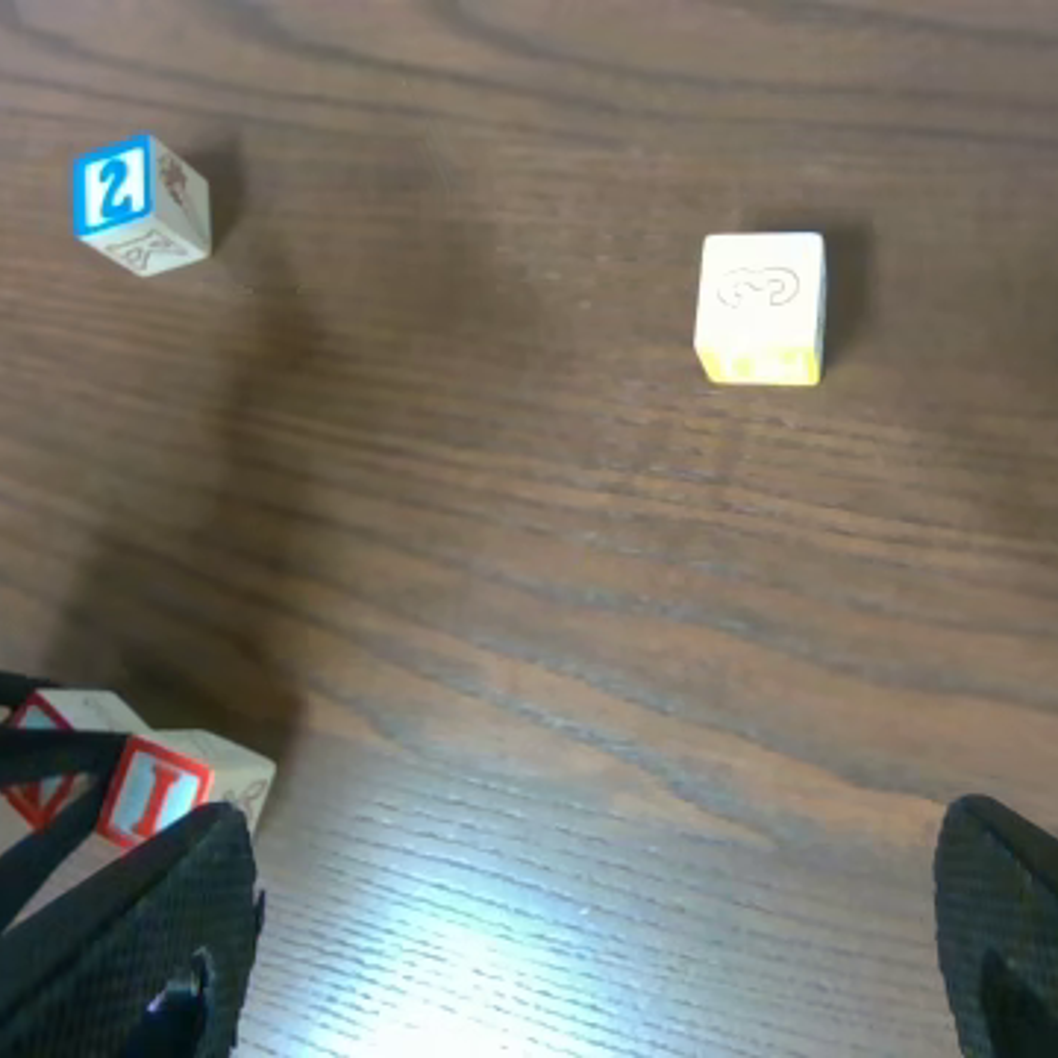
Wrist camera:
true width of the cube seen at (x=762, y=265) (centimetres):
3.1
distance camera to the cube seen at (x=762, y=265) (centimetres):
23.7
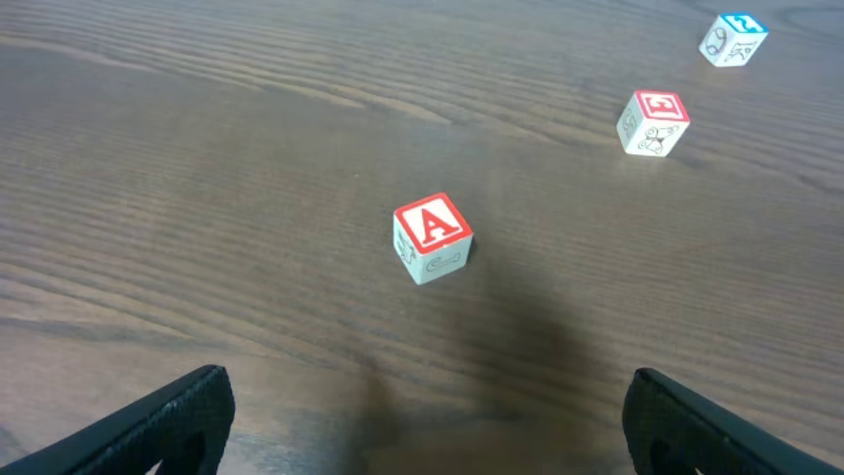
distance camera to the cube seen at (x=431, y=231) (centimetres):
20.6
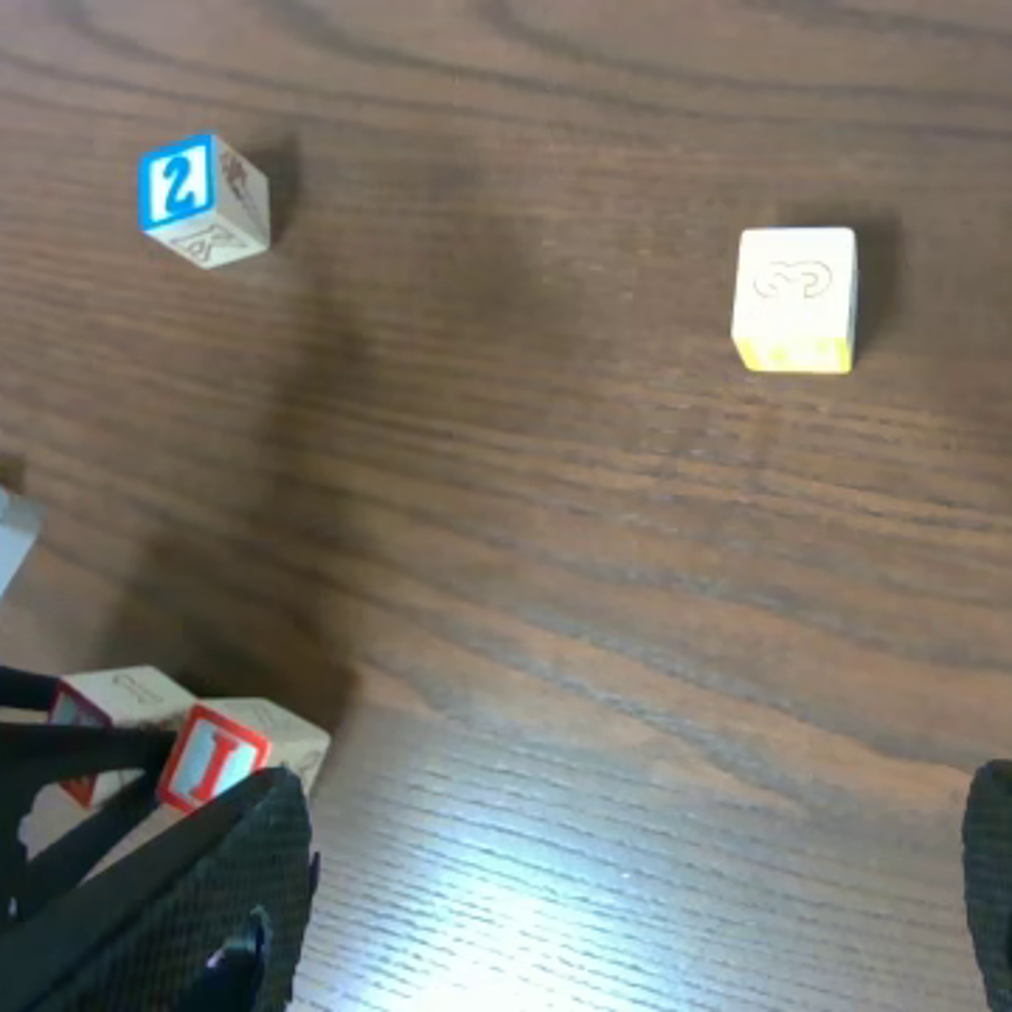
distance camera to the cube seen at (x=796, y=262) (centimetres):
23.7
